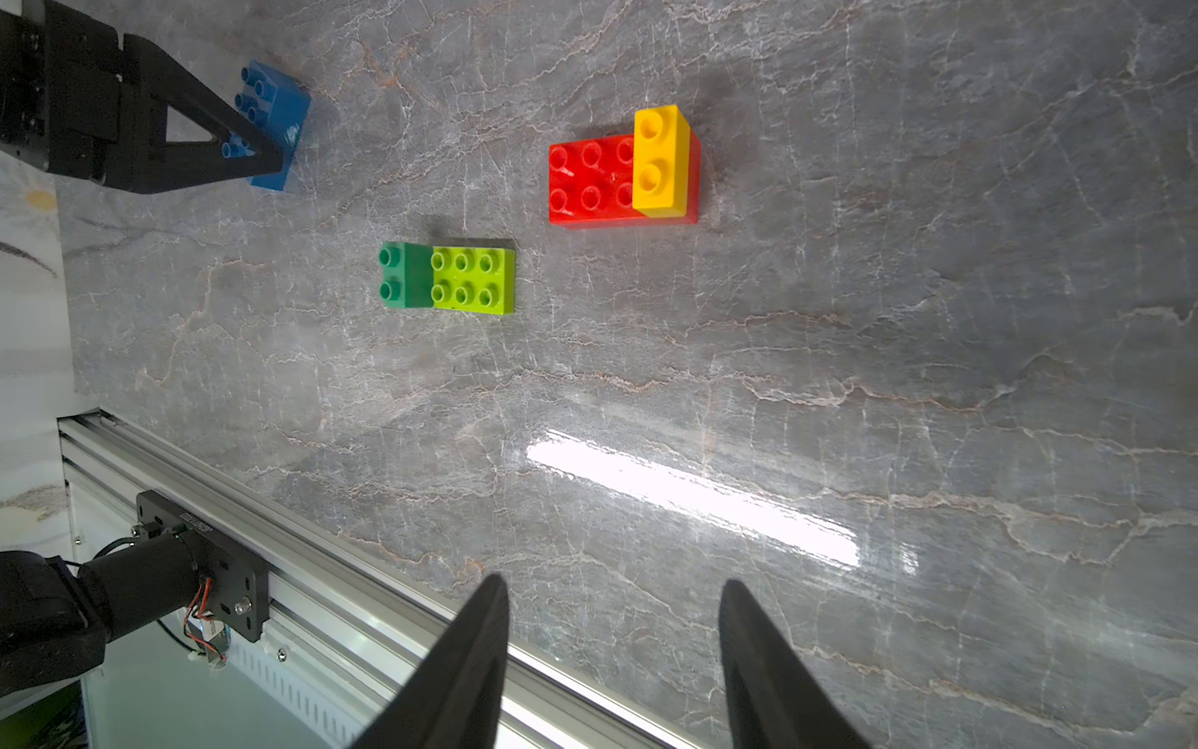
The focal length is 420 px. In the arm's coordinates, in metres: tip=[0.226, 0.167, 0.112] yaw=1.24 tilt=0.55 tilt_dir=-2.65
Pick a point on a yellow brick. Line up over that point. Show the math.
Yellow brick: at (659, 159)
Spot straight below the gripper: (705, 460)
Error right in the image ≈ -0.011 m
Error up in the image ≈ 0.112 m
Image right, in the arm's axes = (cos(yaw), sin(yaw)) = (cos(1.24), sin(1.24)) = (0.325, 0.946)
Image up, in the arm's axes = (-sin(yaw), cos(yaw)) = (-0.946, 0.325)
Move = error right × image right + error up × image up = -0.011 × (0.325, 0.946) + 0.112 × (-0.946, 0.325) = (-0.110, 0.026) m
New position = tip + move = (0.226, 0.167) + (-0.110, 0.026) = (0.116, 0.193) m
Length of the move = √((-0.110)² + 0.026²) = 0.113 m
Lined up before the move (within 0.02 m)? 0.113 ≥ 0.02, so no
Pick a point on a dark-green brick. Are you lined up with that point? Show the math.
Dark-green brick: at (402, 276)
Spot straight below the gripper: (705, 460)
Error right in the image ≈ -0.151 m
Error up in the image ≈ 0.079 m
Image right, in the arm's axes = (cos(yaw), sin(yaw)) = (cos(1.24), sin(1.24)) = (0.325, 0.946)
Image up, in the arm's axes = (-sin(yaw), cos(yaw)) = (-0.946, 0.325)
Move = error right × image right + error up × image up = -0.151 × (0.325, 0.946) + 0.079 × (-0.946, 0.325) = (-0.124, -0.117) m
New position = tip + move = (0.226, 0.167) + (-0.124, -0.117) = (0.102, 0.050) m
Length of the move = √((-0.124)² + (-0.117)²) = 0.170 m
Lined up (within 0.02 m)? 0.170 ≥ 0.02, so no
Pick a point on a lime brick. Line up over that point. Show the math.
Lime brick: at (474, 281)
Spot straight below the gripper: (705, 460)
Error right in the image ≈ -0.120 m
Error up in the image ≈ 0.077 m
Image right, in the arm's axes = (cos(yaw), sin(yaw)) = (cos(1.24), sin(1.24)) = (0.325, 0.946)
Image up, in the arm's axes = (-sin(yaw), cos(yaw)) = (-0.946, 0.325)
Move = error right × image right + error up × image up = -0.120 × (0.325, 0.946) + 0.077 × (-0.946, 0.325) = (-0.112, -0.088) m
New position = tip + move = (0.226, 0.167) + (-0.112, -0.088) = (0.114, 0.079) m
Length of the move = √((-0.112)² + (-0.088)²) = 0.142 m
Lined up before the move (within 0.02 m)? 0.142 ≥ 0.02, so no
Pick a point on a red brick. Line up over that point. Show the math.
Red brick: at (591, 181)
Spot straight below the gripper: (705, 460)
Error right in the image ≈ -0.048 m
Error up in the image ≈ 0.114 m
Image right, in the arm's axes = (cos(yaw), sin(yaw)) = (cos(1.24), sin(1.24)) = (0.325, 0.946)
Image up, in the arm's axes = (-sin(yaw), cos(yaw)) = (-0.946, 0.325)
Move = error right × image right + error up × image up = -0.048 × (0.325, 0.946) + 0.114 × (-0.946, 0.325) = (-0.123, -0.008) m
New position = tip + move = (0.226, 0.167) + (-0.123, -0.008) = (0.103, 0.159) m
Length of the move = √((-0.123)² + (-0.008)²) = 0.123 m
Lined up before the move (within 0.02 m)? 0.123 ≥ 0.02, so no
